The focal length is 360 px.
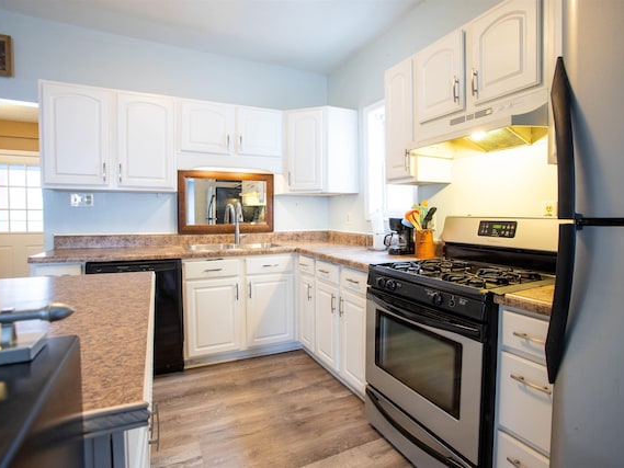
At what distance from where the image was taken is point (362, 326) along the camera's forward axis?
2.15 meters

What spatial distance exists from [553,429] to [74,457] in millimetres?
1190

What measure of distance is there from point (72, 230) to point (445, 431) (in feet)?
10.0

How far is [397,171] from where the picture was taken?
2.29 m

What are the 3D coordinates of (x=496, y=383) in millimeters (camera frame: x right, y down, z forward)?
(689, 557, 1308)

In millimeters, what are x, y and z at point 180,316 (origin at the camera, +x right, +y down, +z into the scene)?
(-973, 611, 2669)

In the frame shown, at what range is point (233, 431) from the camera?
1982 mm

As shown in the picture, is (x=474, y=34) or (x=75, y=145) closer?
(x=474, y=34)

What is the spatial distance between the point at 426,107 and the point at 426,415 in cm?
159

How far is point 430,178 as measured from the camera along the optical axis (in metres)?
2.22

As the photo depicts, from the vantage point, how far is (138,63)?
3.12 m

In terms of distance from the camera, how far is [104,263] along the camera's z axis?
8.17 ft

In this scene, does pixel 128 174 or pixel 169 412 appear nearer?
pixel 169 412

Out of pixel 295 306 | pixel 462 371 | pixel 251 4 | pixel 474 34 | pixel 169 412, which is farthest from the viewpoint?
pixel 295 306

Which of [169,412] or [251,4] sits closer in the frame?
[169,412]

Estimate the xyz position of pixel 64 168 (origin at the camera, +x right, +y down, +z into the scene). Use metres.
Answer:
(-1.81, -0.48, 2.66)

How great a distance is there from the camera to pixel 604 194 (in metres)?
0.90

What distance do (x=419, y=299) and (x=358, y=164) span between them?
6.51 feet

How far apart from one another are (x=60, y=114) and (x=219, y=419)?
2.39 metres

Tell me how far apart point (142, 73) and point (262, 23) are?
46.0 inches

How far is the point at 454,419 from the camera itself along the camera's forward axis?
1.41 m

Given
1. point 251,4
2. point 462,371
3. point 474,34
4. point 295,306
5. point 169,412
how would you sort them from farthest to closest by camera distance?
point 295,306
point 251,4
point 169,412
point 474,34
point 462,371

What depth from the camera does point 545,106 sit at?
142 centimetres
